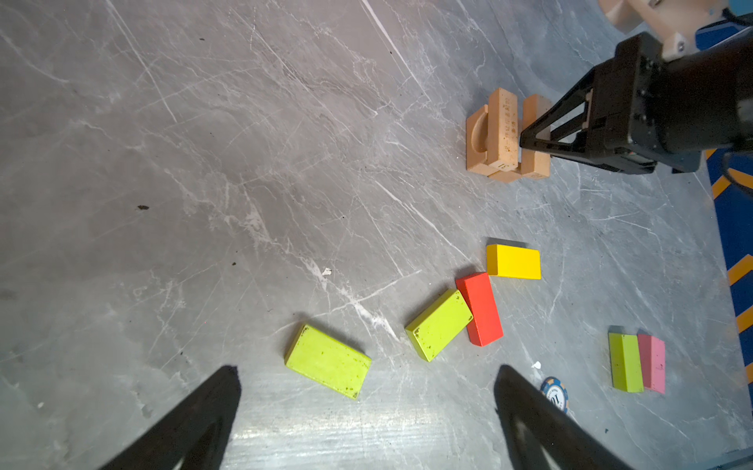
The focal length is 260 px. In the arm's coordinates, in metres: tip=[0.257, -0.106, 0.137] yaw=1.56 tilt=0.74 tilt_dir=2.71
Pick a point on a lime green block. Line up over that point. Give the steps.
Lime green block: at (328, 361)
Spot straight below the gripper: (312, 333)
Offset right in the picture ~ 0.013 m
Offset up in the picture ~ -0.020 m
Picture right, in the arm's axes = (cos(yaw), sin(yaw)) = (cos(1.56), sin(1.56)) = (0.011, 1.000)
Picture up, in the arm's axes = (-sin(yaw), cos(yaw)) = (-1.000, 0.011)
Move = offset right * picture right + offset up * picture up = 0.013 * (0.011, 1.000) + (-0.020) * (-1.000, 0.011) = (0.020, 0.013) m
Goal = tip + move = (0.257, -0.106) + (0.020, 0.013) = (0.277, -0.093) m
Distance to move = sqrt(0.020**2 + 0.013**2) = 0.024 m
Lined up before moving (within 0.02 m)? 0.024 >= 0.02, so no
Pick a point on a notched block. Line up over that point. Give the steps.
Notched block: at (477, 138)
Spot straight below the gripper: (312, 333)
Offset right in the picture ~ 0.171 m
Offset up in the picture ~ 0.178 m
Picture right, in the arm's axes = (cos(yaw), sin(yaw)) = (cos(1.56), sin(1.56)) = (0.011, 1.000)
Picture up, in the arm's axes = (-sin(yaw), cos(yaw)) = (-1.000, 0.011)
Move = offset right * picture right + offset up * picture up = 0.171 * (0.011, 1.000) + 0.178 * (-1.000, 0.011) = (-0.176, 0.173) m
Goal = tip + move = (0.257, -0.106) + (-0.176, 0.173) = (0.081, 0.067) m
Distance to move = sqrt((-0.176)**2 + 0.173**2) = 0.247 m
Lined up before moving (within 0.02 m)? 0.247 >= 0.02, so no
